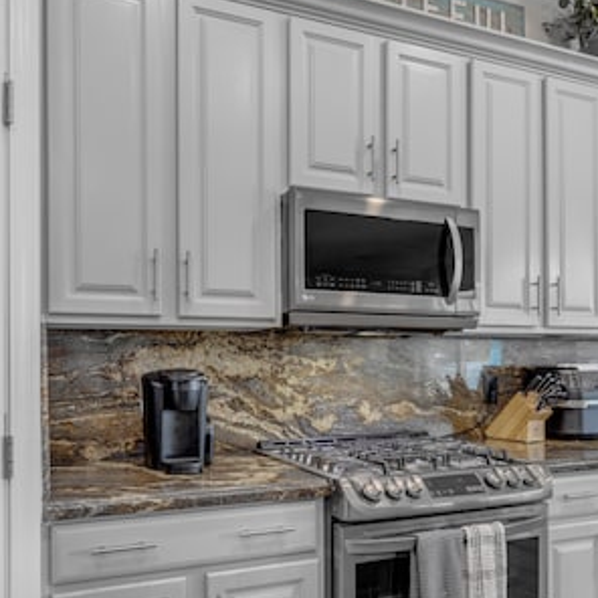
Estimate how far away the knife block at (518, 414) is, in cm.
287.7
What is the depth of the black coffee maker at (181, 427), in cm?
211.5
